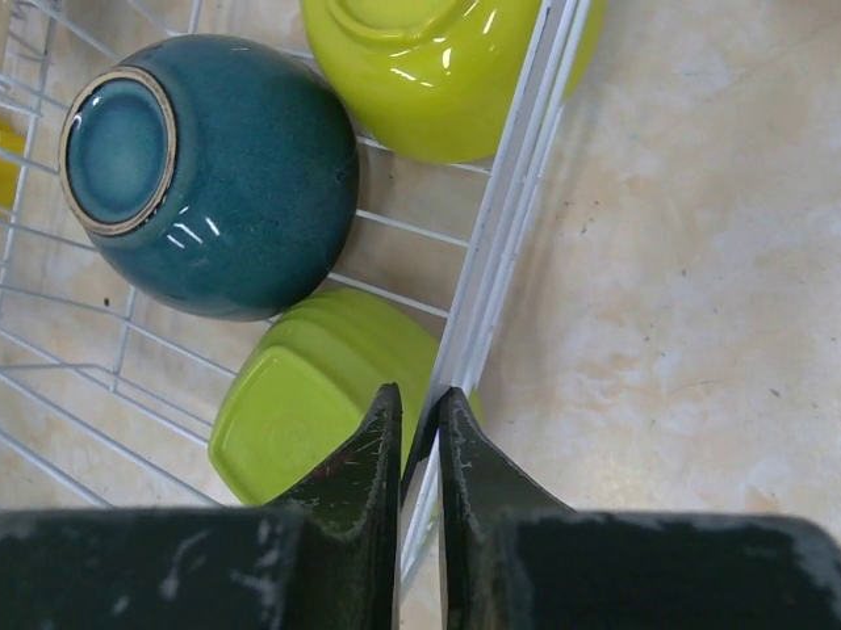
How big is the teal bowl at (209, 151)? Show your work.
True size ≈ 10.5 cm
Edge pixels: (165, 302), (251, 43)
Size in the image = √((251 - 165)² + (302 - 43)²) = 273 px
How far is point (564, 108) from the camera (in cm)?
23.2
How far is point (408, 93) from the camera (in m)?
0.184
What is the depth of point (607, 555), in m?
0.033
